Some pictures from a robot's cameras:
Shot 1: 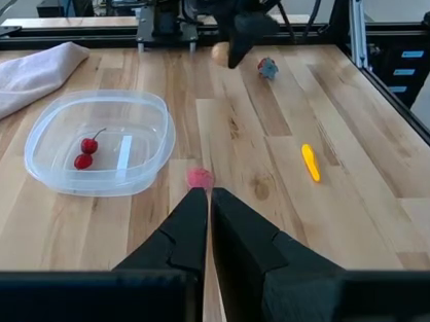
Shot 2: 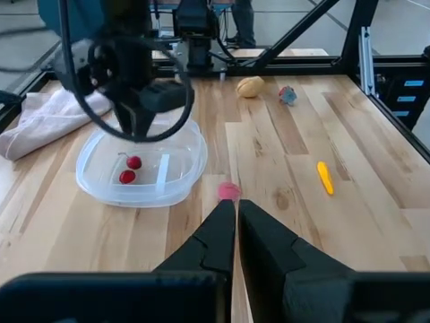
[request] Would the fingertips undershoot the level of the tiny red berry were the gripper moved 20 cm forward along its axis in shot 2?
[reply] yes
